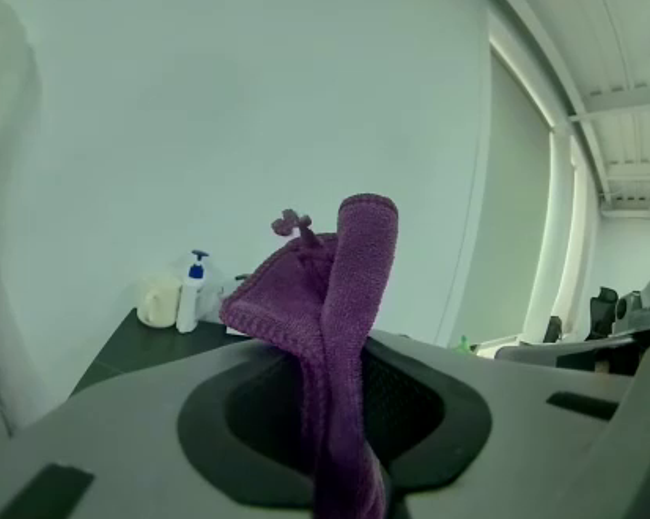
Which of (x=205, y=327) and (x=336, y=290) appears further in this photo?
(x=205, y=327)

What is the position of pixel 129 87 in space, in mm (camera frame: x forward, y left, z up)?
(356, 456, 375)

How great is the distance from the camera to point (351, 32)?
0.53 m

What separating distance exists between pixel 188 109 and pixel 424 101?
2.517 feet

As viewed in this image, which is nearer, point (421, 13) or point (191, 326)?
point (191, 326)

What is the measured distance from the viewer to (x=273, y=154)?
0.54m

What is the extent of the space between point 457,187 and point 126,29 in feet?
3.88

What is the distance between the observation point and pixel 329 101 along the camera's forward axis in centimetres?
56.4

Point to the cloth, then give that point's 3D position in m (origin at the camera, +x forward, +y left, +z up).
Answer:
(342, 312), at (0.094, -0.007, -0.021)

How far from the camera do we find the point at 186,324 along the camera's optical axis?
18.88 inches

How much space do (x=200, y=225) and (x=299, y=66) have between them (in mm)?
498

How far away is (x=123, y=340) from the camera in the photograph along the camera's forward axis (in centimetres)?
37.0

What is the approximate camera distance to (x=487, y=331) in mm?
1522

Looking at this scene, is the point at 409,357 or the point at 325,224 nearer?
the point at 409,357

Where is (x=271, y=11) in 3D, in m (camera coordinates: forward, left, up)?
(0.425, 0.147, 0.672)

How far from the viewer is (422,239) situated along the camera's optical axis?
0.81 metres

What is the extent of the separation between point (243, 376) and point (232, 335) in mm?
524

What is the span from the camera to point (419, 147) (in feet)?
2.38
